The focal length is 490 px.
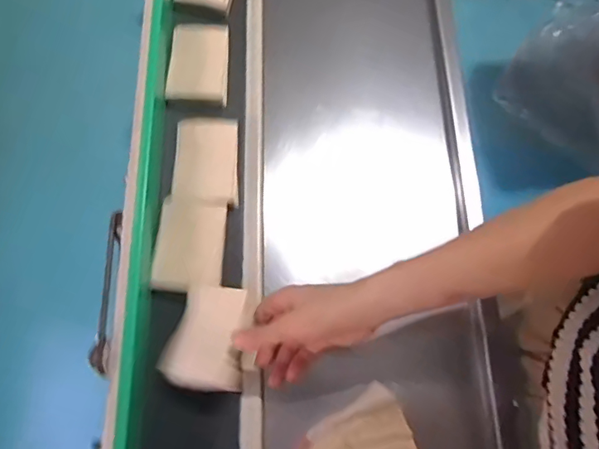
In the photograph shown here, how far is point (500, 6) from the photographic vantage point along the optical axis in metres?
1.689

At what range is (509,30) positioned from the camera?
169.7 centimetres

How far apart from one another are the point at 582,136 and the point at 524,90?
0.211m

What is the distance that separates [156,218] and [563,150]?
1297 millimetres

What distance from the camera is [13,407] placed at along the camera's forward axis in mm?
948

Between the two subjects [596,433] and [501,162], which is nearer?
[596,433]

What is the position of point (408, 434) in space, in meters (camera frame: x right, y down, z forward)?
(0.096, 0.186, 0.442)

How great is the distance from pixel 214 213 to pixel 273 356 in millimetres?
172

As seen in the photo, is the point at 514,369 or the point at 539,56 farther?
the point at 539,56

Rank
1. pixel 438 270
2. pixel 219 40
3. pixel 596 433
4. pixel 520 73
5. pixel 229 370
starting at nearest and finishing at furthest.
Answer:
pixel 596 433, pixel 438 270, pixel 229 370, pixel 219 40, pixel 520 73

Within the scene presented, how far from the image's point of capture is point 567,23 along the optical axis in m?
1.560

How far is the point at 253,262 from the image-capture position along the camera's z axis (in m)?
0.570

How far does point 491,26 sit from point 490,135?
47.3cm

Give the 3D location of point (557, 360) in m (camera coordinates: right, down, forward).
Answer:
(0.208, 0.111, 0.412)

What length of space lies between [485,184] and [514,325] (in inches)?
34.33

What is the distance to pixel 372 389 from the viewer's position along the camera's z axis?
1.591 ft

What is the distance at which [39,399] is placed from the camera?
101.9 cm

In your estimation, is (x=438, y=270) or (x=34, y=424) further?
(x=34, y=424)

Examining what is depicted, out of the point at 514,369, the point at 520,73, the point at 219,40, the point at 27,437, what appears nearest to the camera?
the point at 514,369

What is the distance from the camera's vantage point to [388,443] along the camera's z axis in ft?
1.436

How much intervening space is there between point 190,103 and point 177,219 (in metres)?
0.166

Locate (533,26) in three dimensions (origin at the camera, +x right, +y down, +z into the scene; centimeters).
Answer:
(77.2, -65.9, 168.5)

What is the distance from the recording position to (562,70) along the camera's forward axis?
153.9cm
